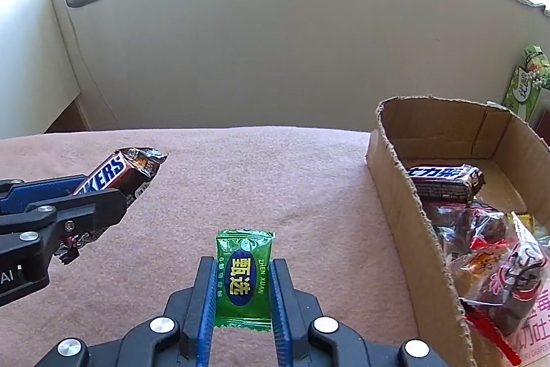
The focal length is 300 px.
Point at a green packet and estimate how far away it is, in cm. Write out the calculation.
Position in the image: (243, 251)
Endpoints: (241, 327), (245, 229)
Size in pixels = √((245 - 241)² + (327 - 229)²) = 98 px
Actual size ≈ 4.0 cm
Distance = focal length × actual size / size in pixels = 300 × 4.0 / 98 = 12.2 cm
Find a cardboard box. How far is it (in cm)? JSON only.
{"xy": [419, 128], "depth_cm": 22.6}
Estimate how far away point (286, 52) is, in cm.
60.1
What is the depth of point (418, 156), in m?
0.241
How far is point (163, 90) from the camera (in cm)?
69.9
